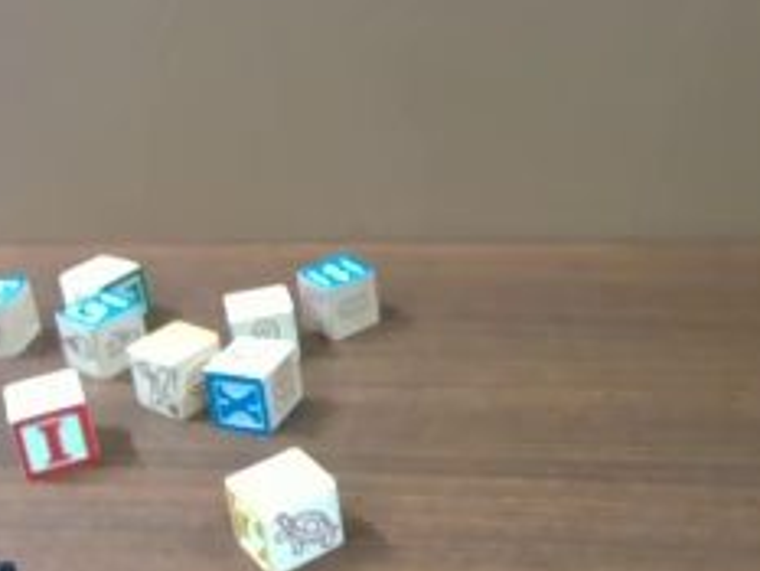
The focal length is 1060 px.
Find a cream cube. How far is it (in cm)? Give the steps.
Pixel: (174, 350)
Edges: (157, 409), (181, 321)
Size in pixels = sqrt((181 - 157)^2 + (409 - 321)^2) = 91 px
Real size ≈ 4.1 cm
Depth = focal length * real size / size in pixels = 1060 * 4.1 / 91 = 47.8 cm
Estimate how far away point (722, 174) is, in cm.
62.6
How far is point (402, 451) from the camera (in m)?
0.445
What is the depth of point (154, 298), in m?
0.585
